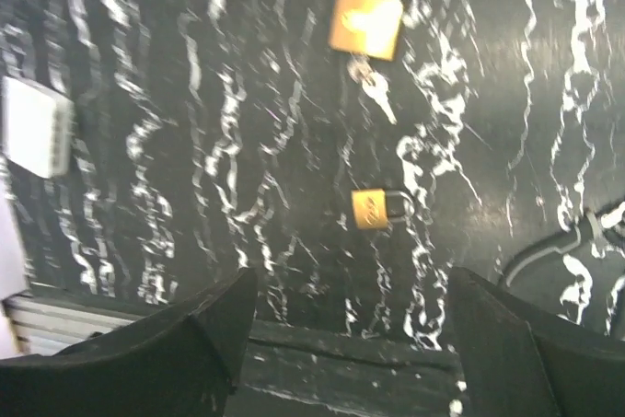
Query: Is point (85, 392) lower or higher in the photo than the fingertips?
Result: Lower
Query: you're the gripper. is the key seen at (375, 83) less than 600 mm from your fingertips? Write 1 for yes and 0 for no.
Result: 1
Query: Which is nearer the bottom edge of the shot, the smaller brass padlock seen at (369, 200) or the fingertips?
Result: The fingertips
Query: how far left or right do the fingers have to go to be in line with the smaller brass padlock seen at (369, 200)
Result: Right by 15 mm
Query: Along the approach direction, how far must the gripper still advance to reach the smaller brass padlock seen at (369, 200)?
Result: 180 mm
